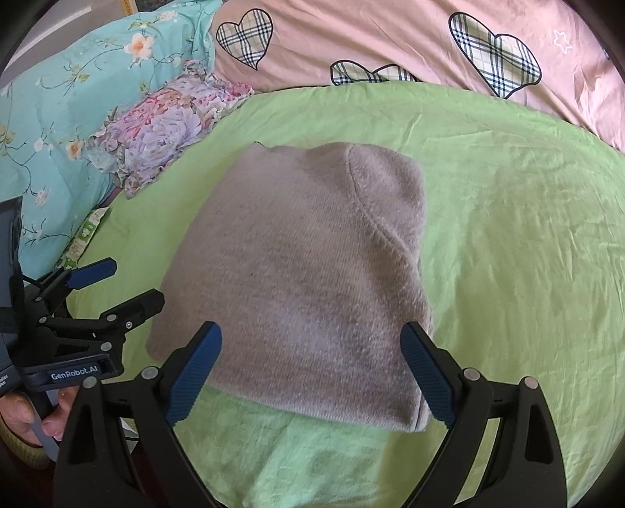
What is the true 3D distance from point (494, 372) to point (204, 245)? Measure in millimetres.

253

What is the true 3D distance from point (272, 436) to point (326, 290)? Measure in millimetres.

117

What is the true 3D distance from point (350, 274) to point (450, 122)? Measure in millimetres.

351

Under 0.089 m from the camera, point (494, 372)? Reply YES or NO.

NO.

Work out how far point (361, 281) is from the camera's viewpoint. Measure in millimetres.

157

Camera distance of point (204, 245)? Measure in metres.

0.191

